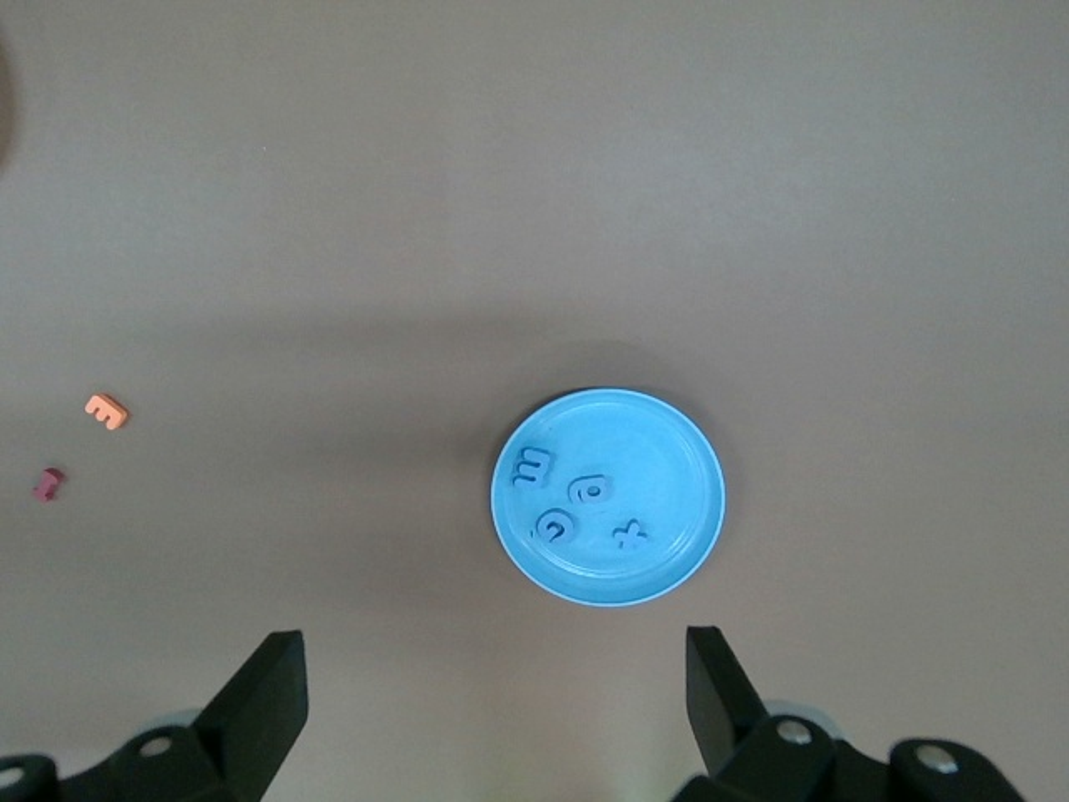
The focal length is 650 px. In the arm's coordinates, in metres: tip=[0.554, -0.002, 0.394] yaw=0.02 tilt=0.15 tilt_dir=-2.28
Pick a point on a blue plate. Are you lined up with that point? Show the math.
Blue plate: at (607, 488)
Spot straight below the gripper: (566, 369)
Gap right in the image ≈ 0.036 m
Gap up in the image ≈ -0.105 m
Image right, in the arm's axes = (cos(yaw), sin(yaw)) = (cos(0.02), sin(0.02)) = (1.000, 0.020)
Image up, in the arm's axes = (-sin(yaw), cos(yaw)) = (-0.020, 1.000)
Move = gap right * image right + gap up * image up = 0.036 * (1.000, 0.020) + (-0.105) * (-0.020, 1.000) = (0.038, -0.104) m
Target = tip + move = (0.554, -0.002) + (0.038, -0.104) = (0.592, -0.106) m
Length of the move = sqrt(0.038^2 + (-0.104)^2) = 0.111 m
Lined up (within 0.02 m)? 0.111 >= 0.02, so no
